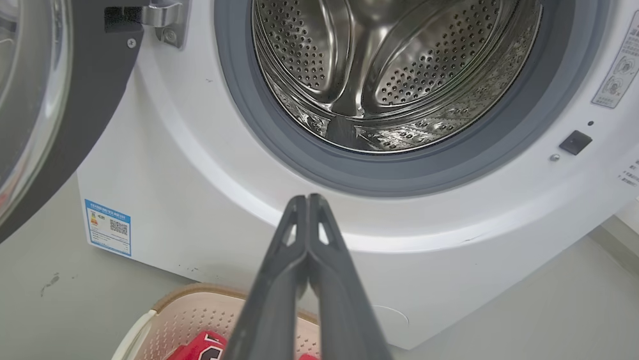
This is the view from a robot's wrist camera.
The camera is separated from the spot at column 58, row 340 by 0.425m.
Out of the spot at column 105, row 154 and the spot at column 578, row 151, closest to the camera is the spot at column 578, row 151.
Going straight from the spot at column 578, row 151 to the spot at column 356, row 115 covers 0.481m.
